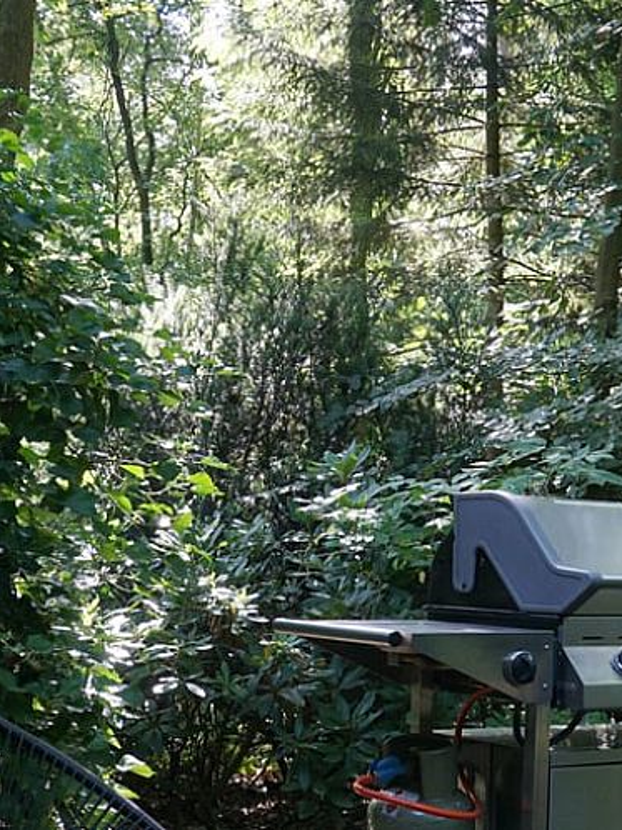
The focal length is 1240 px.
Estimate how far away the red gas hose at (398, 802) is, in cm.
265.0
